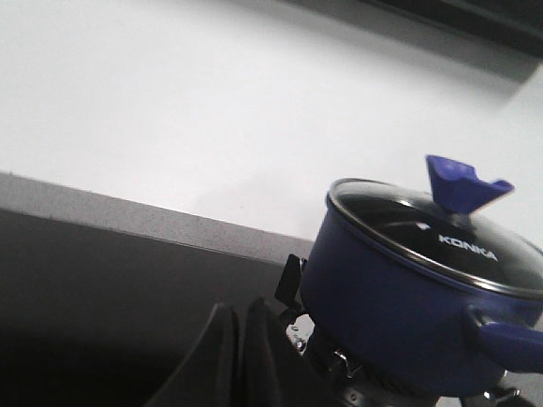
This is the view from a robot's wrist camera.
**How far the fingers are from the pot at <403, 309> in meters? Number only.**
0.196

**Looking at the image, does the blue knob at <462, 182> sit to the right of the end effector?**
yes

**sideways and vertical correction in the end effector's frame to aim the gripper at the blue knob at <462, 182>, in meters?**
right by 0.149, down by 0.022

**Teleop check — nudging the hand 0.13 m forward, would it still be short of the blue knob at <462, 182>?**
yes

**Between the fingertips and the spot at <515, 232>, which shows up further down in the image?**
the fingertips

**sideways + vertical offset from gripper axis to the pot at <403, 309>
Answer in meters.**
right by 0.100, down by 0.087

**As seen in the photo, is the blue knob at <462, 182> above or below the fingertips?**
above

